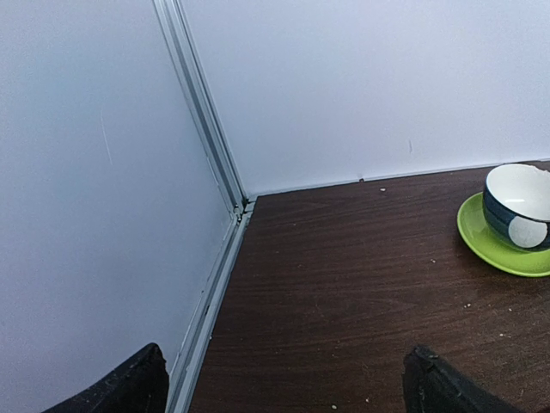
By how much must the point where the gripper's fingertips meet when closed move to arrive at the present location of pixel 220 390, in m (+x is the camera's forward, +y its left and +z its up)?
(0.126, 0.056, -0.101)

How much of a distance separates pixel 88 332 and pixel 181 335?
12.5cm

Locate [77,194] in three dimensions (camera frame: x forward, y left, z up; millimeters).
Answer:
(192, 164, 17)

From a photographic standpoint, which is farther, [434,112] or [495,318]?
[434,112]

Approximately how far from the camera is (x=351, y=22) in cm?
33.4

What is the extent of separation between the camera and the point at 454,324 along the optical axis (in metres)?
0.213

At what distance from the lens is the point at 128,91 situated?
0.861 feet

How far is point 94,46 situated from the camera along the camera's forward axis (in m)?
0.210

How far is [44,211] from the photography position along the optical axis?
0.158 meters

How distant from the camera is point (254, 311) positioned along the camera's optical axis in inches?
11.31

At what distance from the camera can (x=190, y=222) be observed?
0.356m

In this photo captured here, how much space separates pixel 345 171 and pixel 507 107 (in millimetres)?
308

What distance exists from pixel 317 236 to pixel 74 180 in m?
0.279

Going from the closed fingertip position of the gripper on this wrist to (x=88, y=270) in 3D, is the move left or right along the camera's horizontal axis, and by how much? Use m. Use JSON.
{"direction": "left", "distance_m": 0.154}

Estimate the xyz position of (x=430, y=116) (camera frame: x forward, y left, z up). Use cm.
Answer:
(39.3, -23.2, 15.4)

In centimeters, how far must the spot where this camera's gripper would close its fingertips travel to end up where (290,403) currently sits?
14.3

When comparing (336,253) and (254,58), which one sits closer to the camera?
(336,253)

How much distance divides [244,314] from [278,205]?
0.665ft

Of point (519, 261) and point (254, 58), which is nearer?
point (519, 261)

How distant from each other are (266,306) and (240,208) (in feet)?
0.736

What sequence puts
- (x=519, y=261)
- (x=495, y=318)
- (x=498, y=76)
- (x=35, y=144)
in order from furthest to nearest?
1. (x=498, y=76)
2. (x=519, y=261)
3. (x=495, y=318)
4. (x=35, y=144)

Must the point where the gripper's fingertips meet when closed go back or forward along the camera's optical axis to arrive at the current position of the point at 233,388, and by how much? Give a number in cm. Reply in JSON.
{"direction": "forward", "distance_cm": 12.5}

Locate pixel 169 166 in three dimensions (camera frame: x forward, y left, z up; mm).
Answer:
(329, 136, 59)

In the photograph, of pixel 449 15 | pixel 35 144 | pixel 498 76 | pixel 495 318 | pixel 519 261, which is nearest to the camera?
pixel 35 144

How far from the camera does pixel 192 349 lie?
266mm

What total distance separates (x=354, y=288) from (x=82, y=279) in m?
0.248

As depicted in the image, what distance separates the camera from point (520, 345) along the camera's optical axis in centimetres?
17.1
